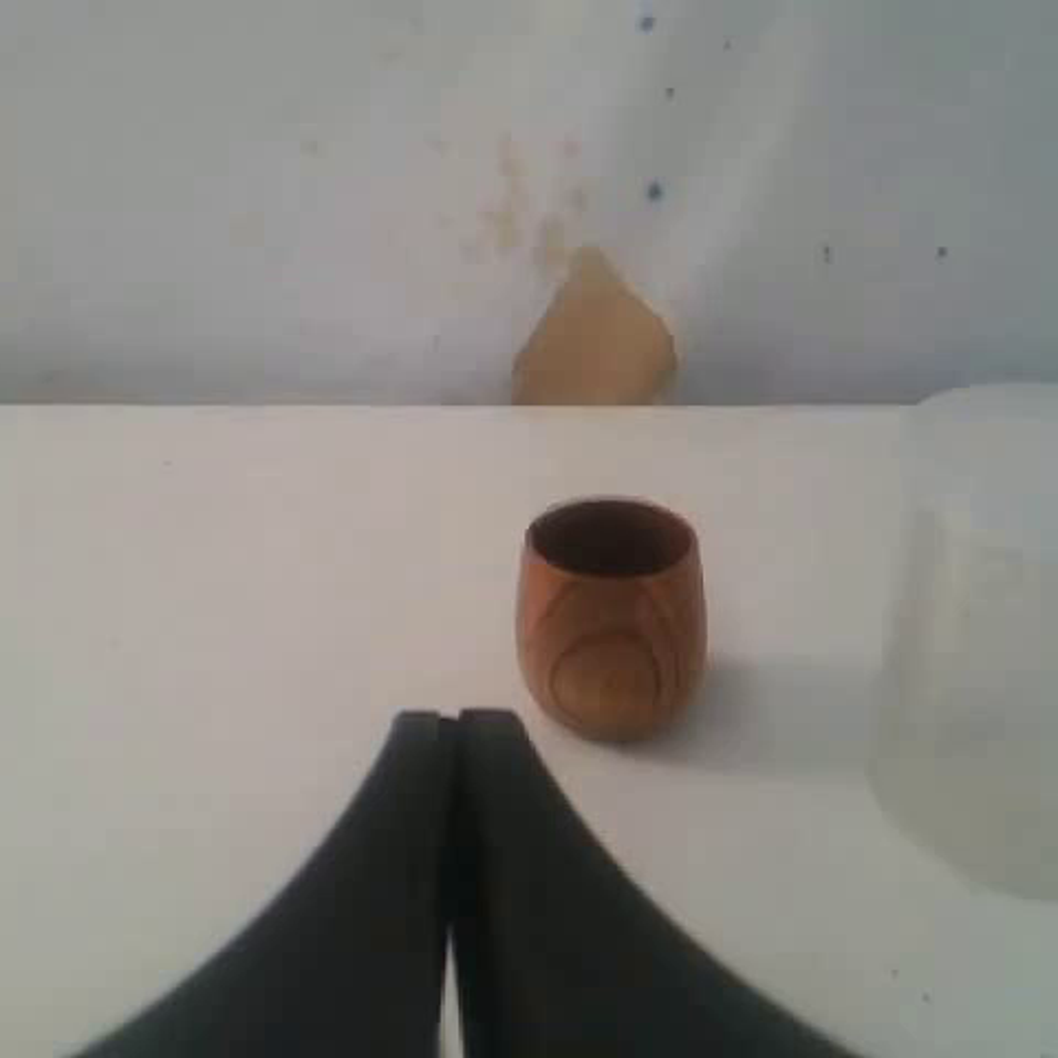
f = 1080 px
the small brown wooden cup located at 609,627 span across: 72 millimetres
farther item, the small brown wooden cup located at 609,627 vs the frosted plastic cup located at 1010,726: the small brown wooden cup
dist the frosted plastic cup located at 1010,726 to the small brown wooden cup located at 609,627: 131 millimetres
